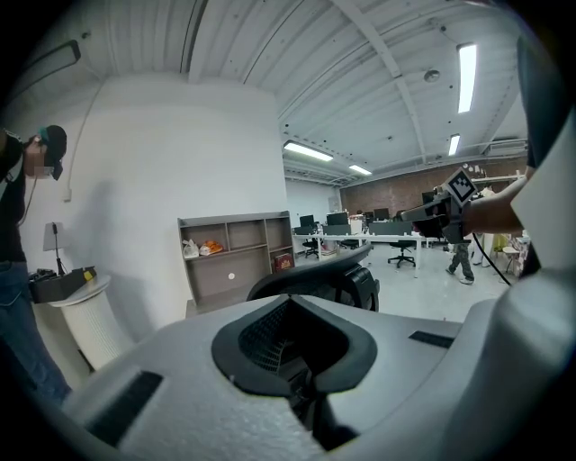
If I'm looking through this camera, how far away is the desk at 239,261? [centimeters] About 108.2cm from the camera.
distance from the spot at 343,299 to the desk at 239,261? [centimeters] Somewhere around 99.6cm.
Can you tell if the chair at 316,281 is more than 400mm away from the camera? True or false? false
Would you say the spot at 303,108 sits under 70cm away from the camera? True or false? false
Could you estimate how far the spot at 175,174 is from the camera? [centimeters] Close to 81.3cm.
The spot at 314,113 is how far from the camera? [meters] Approximately 1.805m.
